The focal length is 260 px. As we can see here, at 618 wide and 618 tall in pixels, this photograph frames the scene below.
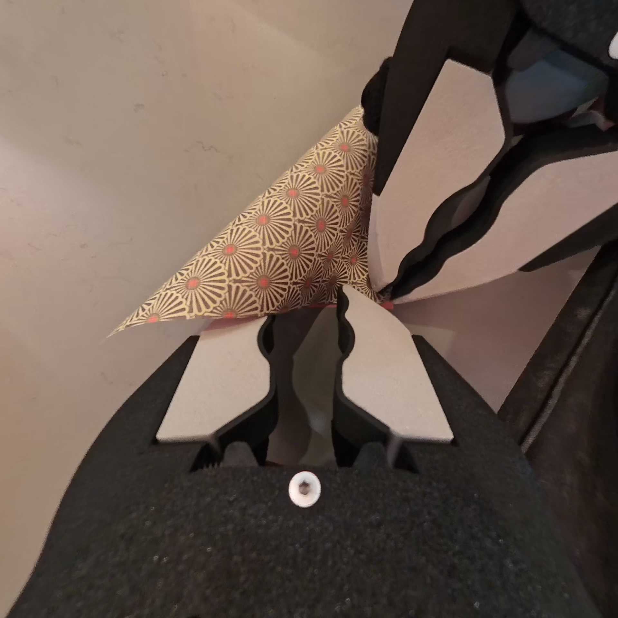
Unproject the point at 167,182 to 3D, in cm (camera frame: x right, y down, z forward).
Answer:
(-8.5, -7.7, 15.7)

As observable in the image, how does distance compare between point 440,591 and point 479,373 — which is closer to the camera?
point 440,591

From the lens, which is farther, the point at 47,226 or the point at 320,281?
the point at 47,226

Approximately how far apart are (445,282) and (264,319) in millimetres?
78

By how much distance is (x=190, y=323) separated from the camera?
0.476 feet

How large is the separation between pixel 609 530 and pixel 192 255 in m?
0.28

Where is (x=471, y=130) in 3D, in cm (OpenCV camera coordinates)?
(4.8, -5.2, 7.6)

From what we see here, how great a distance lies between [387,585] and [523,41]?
0.11 m

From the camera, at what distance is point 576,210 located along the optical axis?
7.9 centimetres

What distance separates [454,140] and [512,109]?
3.2cm

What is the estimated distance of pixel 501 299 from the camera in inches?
5.69

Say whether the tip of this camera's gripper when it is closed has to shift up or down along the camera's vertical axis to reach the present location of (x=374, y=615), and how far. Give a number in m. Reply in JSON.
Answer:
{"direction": "down", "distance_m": 0.053}

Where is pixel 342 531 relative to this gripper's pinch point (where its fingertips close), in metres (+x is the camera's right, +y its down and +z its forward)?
(0.007, 0.047, -0.099)

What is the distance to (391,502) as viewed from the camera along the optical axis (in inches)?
1.85

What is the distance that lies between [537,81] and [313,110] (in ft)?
0.39

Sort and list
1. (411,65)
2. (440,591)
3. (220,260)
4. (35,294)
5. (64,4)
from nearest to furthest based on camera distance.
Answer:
(440,591) → (411,65) → (220,260) → (35,294) → (64,4)

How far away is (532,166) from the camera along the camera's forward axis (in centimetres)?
7.5

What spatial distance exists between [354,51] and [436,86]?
0.461 ft

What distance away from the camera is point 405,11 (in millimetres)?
170

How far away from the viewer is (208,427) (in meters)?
0.06

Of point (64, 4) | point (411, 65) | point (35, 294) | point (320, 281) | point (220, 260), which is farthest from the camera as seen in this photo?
point (64, 4)

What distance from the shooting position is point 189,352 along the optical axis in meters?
0.09

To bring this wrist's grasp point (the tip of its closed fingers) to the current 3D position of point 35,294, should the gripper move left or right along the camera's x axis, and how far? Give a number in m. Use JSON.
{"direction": "left", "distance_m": 0.155}

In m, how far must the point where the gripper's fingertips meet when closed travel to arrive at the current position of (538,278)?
0.13

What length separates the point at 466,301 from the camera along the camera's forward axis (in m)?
0.14

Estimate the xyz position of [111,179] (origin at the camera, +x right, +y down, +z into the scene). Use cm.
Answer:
(-12.0, -7.9, 15.7)

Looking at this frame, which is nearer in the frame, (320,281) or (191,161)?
(320,281)
